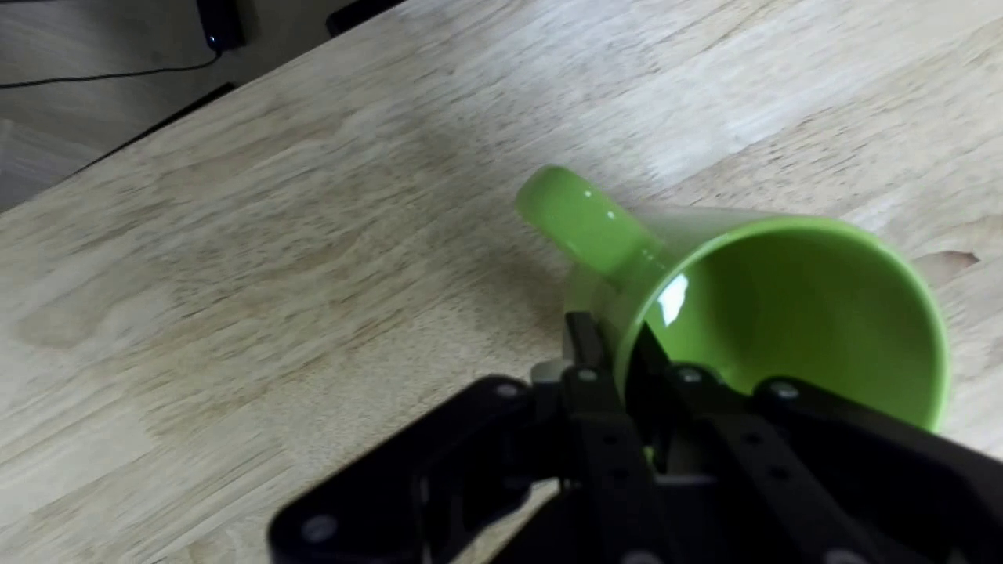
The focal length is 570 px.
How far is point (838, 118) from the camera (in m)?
0.281
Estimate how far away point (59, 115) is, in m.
1.011
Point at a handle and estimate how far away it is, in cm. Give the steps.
Position in the image: (573, 208)
Opposite edges: (563, 250), (607, 196)
Size in the image = √((607 − 563)² + (250 − 196)²) = 70 px
Real size ≈ 2.1 cm
Distance from the camera = focal length × real size ÷ size in the image = 570 × 2.1 ÷ 70 = 17.1 cm
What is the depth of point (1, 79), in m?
1.005
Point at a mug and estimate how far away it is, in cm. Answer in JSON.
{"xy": [771, 294], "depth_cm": 21.7}
